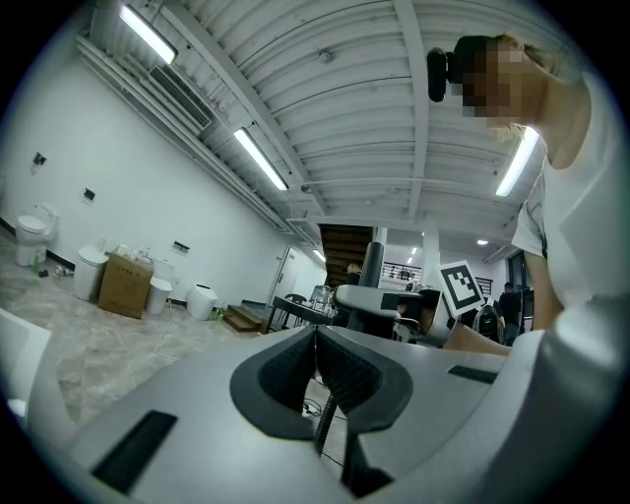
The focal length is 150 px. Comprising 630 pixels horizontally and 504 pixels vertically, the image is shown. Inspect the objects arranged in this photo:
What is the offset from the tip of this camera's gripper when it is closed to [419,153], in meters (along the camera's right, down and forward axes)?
(1.136, -1.127, 1.116)

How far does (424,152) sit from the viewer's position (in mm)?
1177

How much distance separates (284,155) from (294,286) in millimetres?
4188

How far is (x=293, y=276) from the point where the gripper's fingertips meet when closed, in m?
5.02

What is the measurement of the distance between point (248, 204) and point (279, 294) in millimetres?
2806

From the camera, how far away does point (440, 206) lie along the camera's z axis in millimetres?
1914

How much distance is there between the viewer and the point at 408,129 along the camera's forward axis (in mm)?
1175

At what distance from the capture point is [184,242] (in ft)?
7.06

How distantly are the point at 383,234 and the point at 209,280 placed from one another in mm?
3806

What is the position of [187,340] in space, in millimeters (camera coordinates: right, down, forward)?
(-1559, 1089, 1336)

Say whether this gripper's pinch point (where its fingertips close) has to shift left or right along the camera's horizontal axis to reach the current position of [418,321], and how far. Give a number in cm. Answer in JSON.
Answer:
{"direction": "right", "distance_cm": 11.1}

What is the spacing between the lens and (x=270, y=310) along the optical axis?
12.770ft

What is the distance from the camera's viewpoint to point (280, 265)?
14.745ft

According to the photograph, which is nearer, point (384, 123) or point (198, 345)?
point (384, 123)

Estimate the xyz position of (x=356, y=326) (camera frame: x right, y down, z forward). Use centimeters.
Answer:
(5.5, 9.6, 17.6)

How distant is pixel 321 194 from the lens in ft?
9.20

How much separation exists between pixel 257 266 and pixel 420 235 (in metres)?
3.97

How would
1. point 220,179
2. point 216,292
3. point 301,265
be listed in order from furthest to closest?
1. point 301,265
2. point 216,292
3. point 220,179

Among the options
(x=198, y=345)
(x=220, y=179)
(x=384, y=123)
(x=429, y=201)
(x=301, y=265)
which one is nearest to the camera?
(x=384, y=123)

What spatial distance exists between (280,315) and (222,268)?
1679mm

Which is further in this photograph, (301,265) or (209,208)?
(301,265)

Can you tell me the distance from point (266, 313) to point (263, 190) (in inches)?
117.79

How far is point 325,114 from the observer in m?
1.34

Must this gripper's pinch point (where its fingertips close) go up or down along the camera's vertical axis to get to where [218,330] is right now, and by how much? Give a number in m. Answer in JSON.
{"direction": "down", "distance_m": 1.222}

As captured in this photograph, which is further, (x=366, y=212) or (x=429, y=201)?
(x=366, y=212)

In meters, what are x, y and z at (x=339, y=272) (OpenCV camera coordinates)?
(0.692, 0.556, 4.031)

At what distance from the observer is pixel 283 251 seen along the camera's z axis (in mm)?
4554
